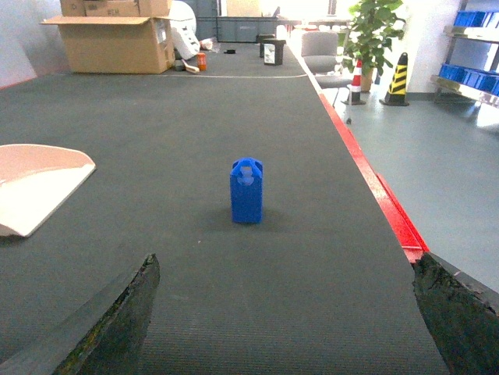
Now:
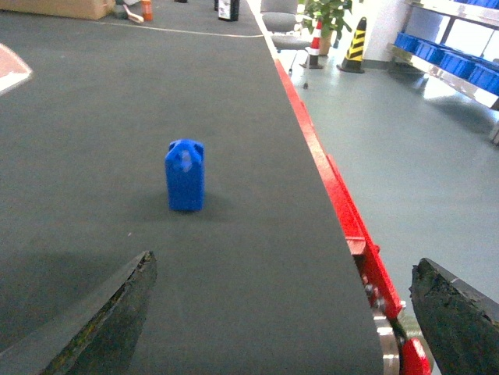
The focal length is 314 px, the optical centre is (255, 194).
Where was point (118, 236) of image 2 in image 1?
[189, 243]
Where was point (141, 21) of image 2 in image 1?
[197, 71]
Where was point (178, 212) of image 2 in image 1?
[240, 223]
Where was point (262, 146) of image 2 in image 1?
[313, 168]
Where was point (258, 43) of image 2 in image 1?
[302, 81]
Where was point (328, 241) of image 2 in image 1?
[384, 249]
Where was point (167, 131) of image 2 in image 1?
[225, 158]
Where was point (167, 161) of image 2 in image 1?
[232, 176]
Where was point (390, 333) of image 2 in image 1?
hidden
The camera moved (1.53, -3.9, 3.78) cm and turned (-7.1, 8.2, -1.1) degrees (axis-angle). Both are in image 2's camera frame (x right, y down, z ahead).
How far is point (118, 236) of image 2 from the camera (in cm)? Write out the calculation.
In image 1: (189, 243)
Lens distortion: small
With the camera's turn undone = (189, 243) rotated by (7.1, -8.2, 1.1) degrees = (141, 203)
Parallax in y = 203 - 236 = -33 px
Pixels from centre = 203 - 194 = 9 px
Depth = (focal length · move down - pixels from centre · move ahead) / parallax = (314 · (-3.9) - 9 · 3.78) / (-33) = (-1224.6 - 34.02) / (-33) = -1258.62 / (-33) = 38.1 cm
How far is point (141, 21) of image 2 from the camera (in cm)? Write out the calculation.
In image 1: (197, 71)
Lens distortion: small
With the camera's turn undone = (197, 71) rotated by (7.1, -8.2, 1.1) degrees = (147, 16)
Parallax in x = 147 - 141 = 6 px, too small to triangulate
Depth by eye ≈ 136.9 cm
